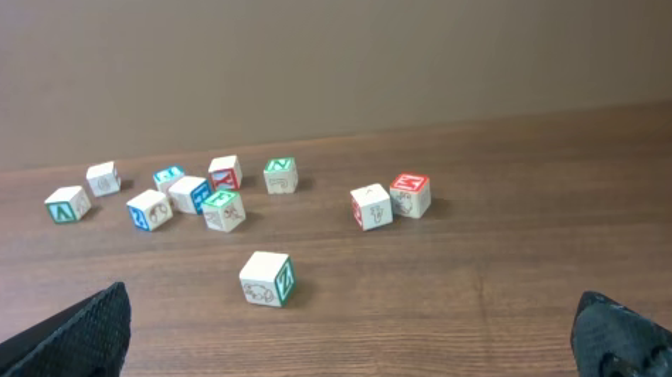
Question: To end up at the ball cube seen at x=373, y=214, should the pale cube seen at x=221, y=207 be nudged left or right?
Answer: right

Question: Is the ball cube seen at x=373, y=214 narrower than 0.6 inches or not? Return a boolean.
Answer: False

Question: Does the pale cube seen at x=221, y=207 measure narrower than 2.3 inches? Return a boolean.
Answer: True

